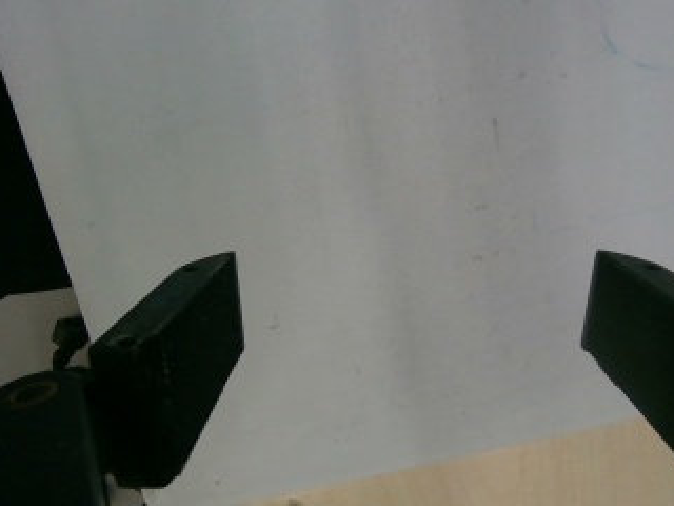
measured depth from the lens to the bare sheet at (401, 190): 23.9 centimetres
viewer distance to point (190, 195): 24.3 centimetres
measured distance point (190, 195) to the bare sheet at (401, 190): 10.9 centimetres
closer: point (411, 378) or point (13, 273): point (411, 378)
